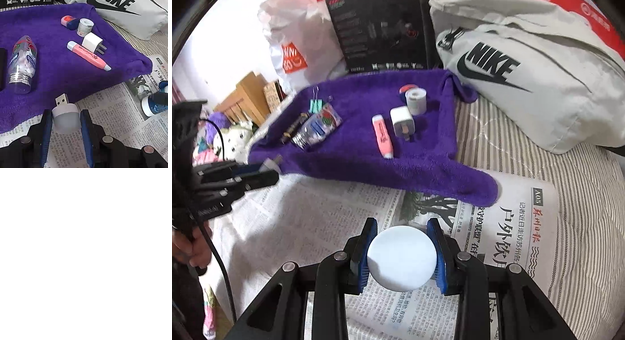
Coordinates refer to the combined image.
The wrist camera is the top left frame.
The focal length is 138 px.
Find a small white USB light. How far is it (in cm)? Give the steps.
Pixel: (65, 117)
Opposite edges: (52, 116), (80, 112)
Size in the image = sqrt((80 - 52)**2 + (116 - 112)**2) = 28 px
Physical size ~ 2.4 cm
Distance from the camera = focal length * physical size / size in the image = 138 * 2.4 / 28 = 11.8 cm
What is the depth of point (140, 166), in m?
0.060
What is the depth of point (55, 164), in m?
0.139
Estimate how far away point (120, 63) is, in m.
0.251
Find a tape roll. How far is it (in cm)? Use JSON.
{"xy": [85, 26], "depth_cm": 26.0}
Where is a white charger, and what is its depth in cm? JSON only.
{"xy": [92, 40], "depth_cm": 23.8}
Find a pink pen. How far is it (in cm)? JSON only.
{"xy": [88, 55], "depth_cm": 23.4}
